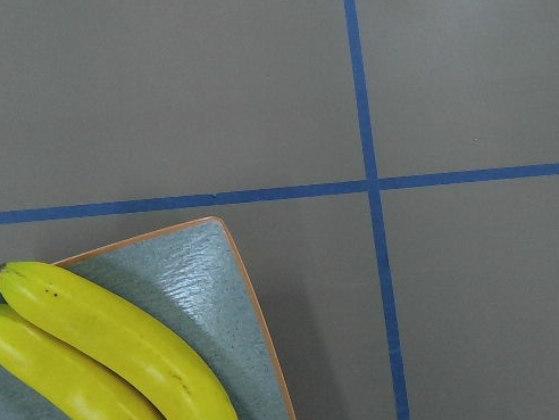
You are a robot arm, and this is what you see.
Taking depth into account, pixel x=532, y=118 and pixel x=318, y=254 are 9.0 inches apart.
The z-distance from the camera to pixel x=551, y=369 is 16.9 inches.
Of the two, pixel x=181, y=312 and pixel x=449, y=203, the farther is pixel x=449, y=203.
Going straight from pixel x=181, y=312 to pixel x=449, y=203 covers 9.5 inches.
